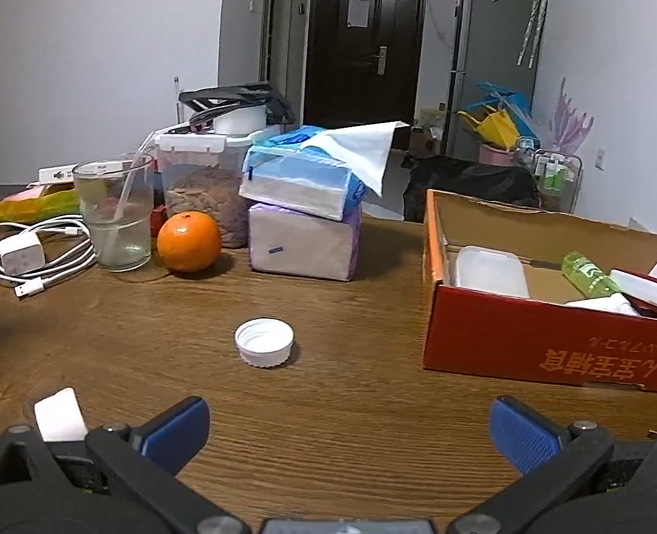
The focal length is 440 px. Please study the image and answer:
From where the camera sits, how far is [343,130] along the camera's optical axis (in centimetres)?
42.0

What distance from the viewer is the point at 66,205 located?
0.488m

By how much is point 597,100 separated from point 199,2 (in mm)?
2201

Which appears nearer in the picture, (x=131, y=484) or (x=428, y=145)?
(x=131, y=484)

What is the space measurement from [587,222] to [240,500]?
17.89 inches

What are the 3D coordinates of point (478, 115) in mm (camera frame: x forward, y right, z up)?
(2504, 913, 947)

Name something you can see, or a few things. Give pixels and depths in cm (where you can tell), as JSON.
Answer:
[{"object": "orange", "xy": [188, 242], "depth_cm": 39.3}, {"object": "clear lidded tub", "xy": [202, 188]}, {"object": "glass", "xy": [115, 216]}, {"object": "white bottle cap", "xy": [265, 342], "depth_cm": 30.0}]

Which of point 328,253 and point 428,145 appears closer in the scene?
point 328,253

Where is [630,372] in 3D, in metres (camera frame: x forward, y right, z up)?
(0.270, 0.229, -0.077)

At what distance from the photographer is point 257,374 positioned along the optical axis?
292mm

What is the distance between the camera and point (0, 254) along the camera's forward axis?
1.248ft

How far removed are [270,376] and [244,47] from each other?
9.676ft

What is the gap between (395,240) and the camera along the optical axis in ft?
1.674

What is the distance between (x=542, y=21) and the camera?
2308mm

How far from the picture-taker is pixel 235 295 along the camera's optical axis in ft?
1.255

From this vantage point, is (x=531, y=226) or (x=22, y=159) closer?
(x=531, y=226)

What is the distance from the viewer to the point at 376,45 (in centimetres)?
411.4

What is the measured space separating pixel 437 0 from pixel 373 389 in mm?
4598
